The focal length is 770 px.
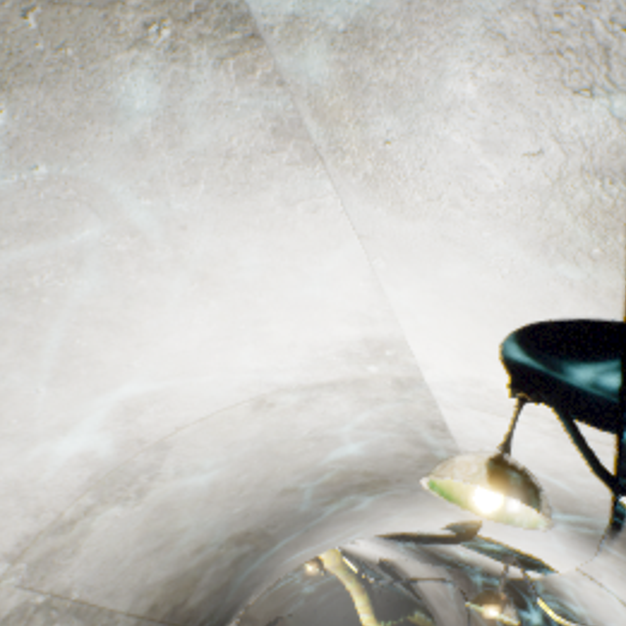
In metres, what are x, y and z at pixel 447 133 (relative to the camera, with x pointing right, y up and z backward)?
(0.31, 0.40, -1.79)

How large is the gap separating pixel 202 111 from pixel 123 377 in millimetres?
1522

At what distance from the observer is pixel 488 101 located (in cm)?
164

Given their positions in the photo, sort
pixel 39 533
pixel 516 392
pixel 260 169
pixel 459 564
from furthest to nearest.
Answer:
pixel 459 564 > pixel 39 533 > pixel 516 392 > pixel 260 169

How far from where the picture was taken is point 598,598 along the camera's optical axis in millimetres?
6328

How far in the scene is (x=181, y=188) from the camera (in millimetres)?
2479

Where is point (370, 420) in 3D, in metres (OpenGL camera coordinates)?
(0.32, -0.60, -4.14)

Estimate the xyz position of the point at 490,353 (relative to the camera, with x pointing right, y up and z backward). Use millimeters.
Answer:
(653, -158, -2769)

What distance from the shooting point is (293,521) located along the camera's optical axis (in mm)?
5387

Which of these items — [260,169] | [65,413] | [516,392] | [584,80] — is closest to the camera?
[584,80]

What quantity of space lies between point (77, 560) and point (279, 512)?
1451 millimetres

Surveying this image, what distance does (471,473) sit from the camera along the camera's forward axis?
8.17 feet

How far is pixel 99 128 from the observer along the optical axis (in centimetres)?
226

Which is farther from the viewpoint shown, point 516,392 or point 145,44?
point 516,392

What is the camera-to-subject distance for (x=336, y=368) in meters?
3.58

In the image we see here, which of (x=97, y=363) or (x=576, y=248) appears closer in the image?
(x=576, y=248)

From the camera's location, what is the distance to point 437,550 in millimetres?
7694

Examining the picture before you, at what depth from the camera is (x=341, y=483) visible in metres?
5.01

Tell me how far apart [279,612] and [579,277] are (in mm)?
14280

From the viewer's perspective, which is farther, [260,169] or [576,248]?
[260,169]

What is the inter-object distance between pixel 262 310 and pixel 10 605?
215 centimetres

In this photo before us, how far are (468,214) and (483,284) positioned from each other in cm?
36

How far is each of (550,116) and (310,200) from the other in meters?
1.01
